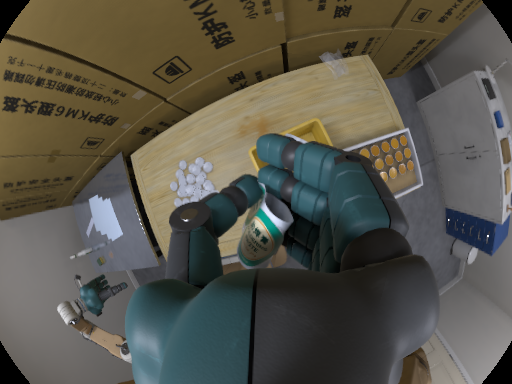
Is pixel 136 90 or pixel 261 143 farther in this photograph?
pixel 136 90

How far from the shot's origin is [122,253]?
3.521 feet

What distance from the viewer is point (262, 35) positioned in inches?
21.28

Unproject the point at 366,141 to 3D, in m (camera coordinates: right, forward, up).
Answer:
(0.492, 0.668, 0.225)

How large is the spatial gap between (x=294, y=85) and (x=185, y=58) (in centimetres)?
52.2

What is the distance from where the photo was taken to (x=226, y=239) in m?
0.910

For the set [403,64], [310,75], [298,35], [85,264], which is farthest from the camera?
[85,264]

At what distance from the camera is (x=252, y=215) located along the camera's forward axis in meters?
0.160

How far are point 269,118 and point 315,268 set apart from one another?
2.641 ft

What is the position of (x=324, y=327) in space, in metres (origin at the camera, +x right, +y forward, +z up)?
(0.011, 0.021, -0.021)

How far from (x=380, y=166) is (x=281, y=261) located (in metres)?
1.104

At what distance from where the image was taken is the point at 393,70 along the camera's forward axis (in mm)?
1033

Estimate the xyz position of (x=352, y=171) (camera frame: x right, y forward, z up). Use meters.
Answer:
(0.046, 0.076, 0.010)

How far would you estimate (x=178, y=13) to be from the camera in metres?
0.309

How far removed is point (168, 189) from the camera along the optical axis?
946mm

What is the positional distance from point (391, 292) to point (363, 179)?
2.09 inches

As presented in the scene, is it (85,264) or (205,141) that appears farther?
(85,264)

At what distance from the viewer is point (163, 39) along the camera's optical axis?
0.390 metres

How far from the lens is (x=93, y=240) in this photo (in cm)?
116.7

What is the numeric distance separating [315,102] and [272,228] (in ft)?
2.725

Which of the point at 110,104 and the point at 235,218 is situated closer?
the point at 235,218

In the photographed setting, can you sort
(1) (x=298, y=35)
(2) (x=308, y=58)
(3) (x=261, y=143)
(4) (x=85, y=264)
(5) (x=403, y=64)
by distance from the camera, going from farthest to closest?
(4) (x=85, y=264) → (5) (x=403, y=64) → (2) (x=308, y=58) → (1) (x=298, y=35) → (3) (x=261, y=143)

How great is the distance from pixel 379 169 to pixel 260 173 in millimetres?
777
